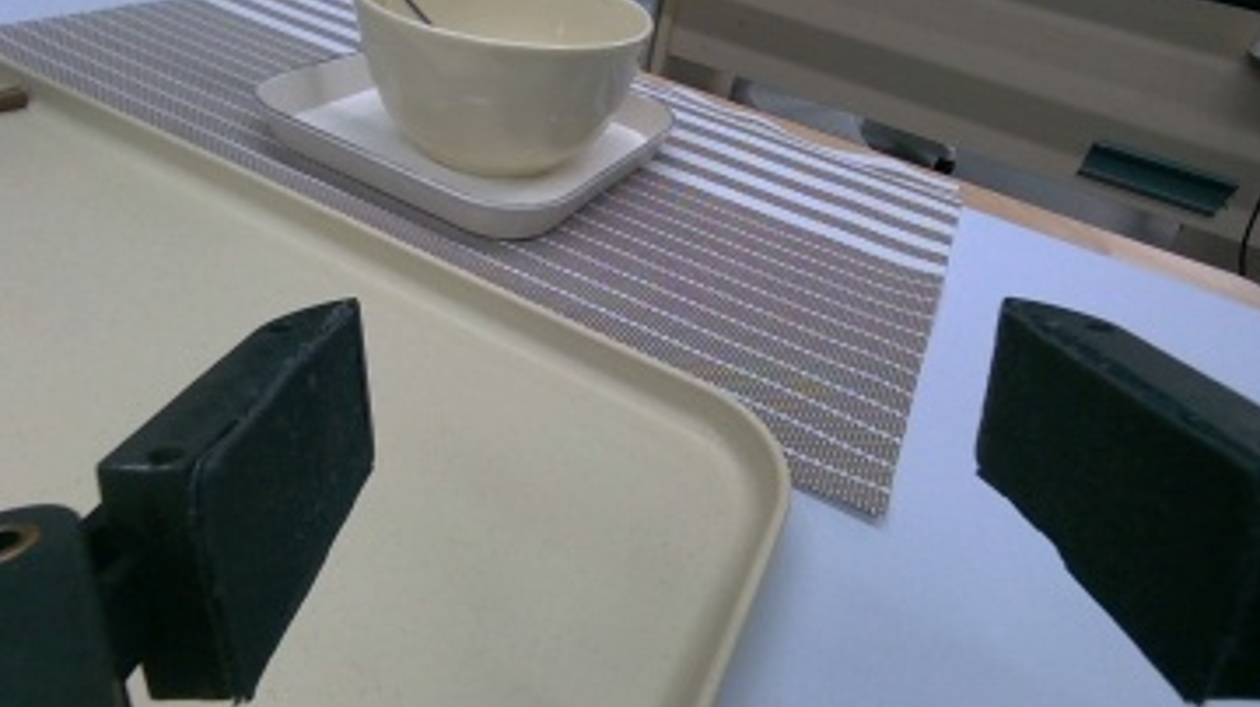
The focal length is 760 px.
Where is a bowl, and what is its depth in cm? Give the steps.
Pixel: (502, 78)
Edges: (369, 64), (635, 64)
Apparent size = 635 - 369 = 266 px
Actual size: about 10.1 cm
Distance = focal length * actual size / apparent size = 760 * 10.1 / 266 = 28.9 cm
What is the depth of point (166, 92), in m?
0.34
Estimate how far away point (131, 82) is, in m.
0.34
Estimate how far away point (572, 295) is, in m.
0.26
